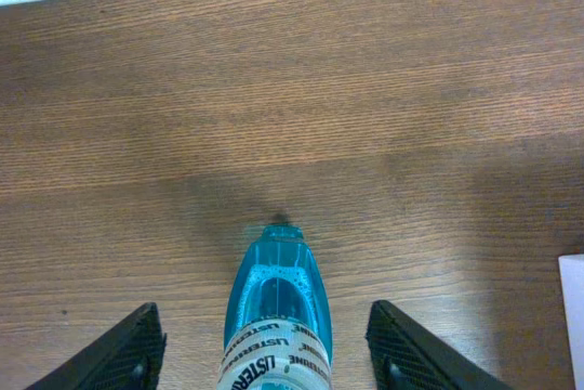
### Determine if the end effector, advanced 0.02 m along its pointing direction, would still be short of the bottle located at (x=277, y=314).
No

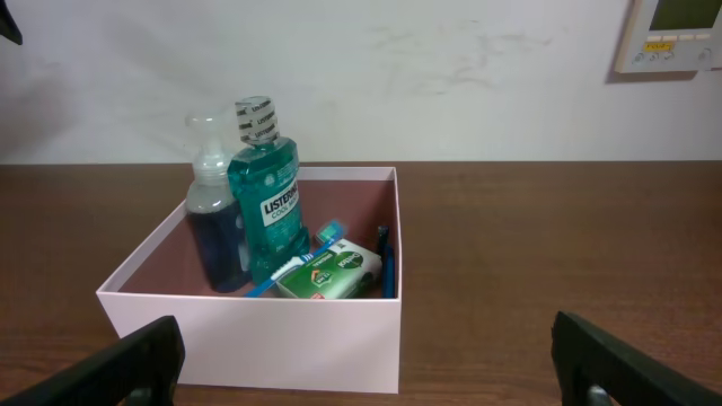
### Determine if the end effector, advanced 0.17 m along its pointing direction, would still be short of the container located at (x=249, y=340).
No

